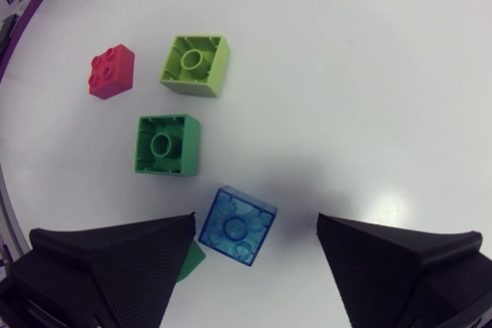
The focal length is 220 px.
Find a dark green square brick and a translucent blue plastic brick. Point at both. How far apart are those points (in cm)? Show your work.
Dark green square brick: at (167, 145), depth ≈ 12.0 cm
Translucent blue plastic brick: at (237, 224), depth ≈ 10.6 cm
Offset across the image ≈ 5.9 cm
Depth offset = 12.0 - 10.6 = 1.4 cm
Total distance = √(offset across the image² + depth offset²) = √(5.9² + 1.4²) = 6.1 cm
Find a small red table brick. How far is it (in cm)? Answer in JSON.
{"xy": [113, 71], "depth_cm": 11.9}
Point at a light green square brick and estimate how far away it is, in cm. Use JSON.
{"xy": [195, 66], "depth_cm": 10.8}
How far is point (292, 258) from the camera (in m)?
0.119
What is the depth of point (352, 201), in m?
0.117
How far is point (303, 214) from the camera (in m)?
0.120
